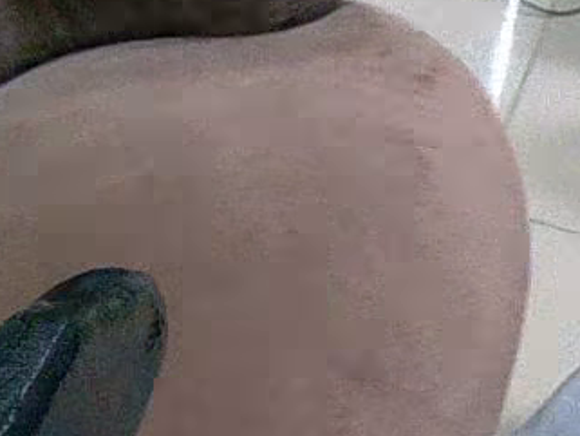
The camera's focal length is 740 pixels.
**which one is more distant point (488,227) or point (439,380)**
The more distant is point (488,227).

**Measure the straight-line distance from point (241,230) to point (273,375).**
~110 mm

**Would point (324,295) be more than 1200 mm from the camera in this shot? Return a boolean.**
false

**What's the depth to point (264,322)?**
It's 452 mm away.

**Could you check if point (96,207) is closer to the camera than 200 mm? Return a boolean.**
false

